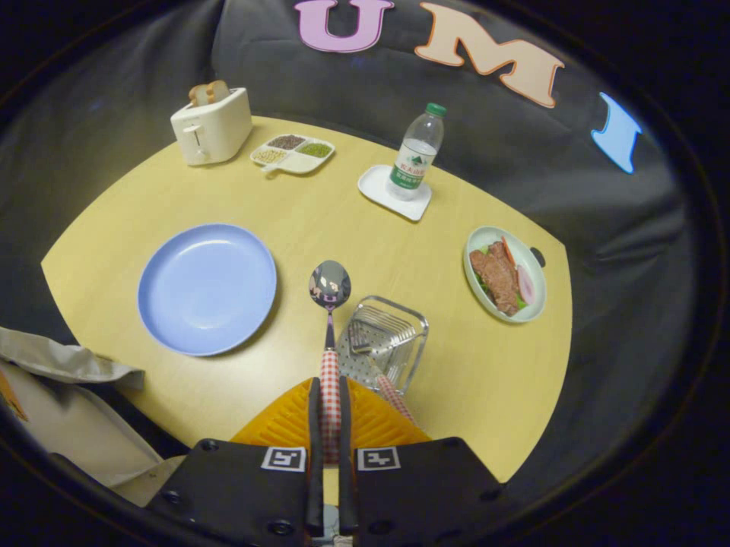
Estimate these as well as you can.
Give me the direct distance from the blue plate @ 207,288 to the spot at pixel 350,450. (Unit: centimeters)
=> 31.9 centimetres
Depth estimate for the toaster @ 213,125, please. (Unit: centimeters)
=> 32.9 centimetres
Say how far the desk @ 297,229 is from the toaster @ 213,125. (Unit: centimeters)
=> 31.0 centimetres
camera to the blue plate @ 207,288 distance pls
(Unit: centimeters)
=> 29.7 centimetres
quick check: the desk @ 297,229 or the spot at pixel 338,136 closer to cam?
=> The desk @ 297,229
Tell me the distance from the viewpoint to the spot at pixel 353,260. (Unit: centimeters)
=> 37.7 centimetres
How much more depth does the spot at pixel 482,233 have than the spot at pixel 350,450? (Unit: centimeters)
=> 36.6 centimetres
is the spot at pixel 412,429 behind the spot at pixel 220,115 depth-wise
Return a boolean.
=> False
